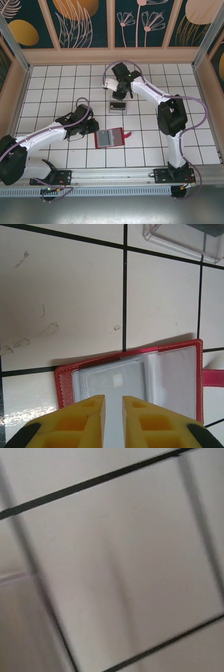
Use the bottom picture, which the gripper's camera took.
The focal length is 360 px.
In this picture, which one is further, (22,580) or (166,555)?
(166,555)

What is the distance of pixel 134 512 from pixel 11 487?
6.7 centimetres

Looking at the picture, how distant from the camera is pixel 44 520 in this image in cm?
18.2

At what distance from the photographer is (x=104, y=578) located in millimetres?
193

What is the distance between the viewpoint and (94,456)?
0.628ft

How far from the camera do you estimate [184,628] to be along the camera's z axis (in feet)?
0.689

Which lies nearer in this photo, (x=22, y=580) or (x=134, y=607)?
(x=22, y=580)

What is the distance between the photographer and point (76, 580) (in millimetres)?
188

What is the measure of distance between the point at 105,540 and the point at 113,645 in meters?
0.058

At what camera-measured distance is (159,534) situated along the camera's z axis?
0.669 feet

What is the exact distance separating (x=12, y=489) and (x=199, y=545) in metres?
0.109

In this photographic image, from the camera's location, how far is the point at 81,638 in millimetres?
188

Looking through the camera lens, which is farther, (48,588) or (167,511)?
(167,511)

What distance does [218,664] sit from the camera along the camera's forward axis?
0.218 m

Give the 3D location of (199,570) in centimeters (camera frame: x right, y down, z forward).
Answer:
(5.1, 0.6, 21.3)

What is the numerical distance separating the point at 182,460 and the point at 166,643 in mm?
104

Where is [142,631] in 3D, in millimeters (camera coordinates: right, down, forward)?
(17, 41, 201)

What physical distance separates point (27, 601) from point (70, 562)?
0.100 feet

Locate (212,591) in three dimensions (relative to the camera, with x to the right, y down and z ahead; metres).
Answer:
(0.060, 0.019, 0.216)

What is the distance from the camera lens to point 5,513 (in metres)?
0.176
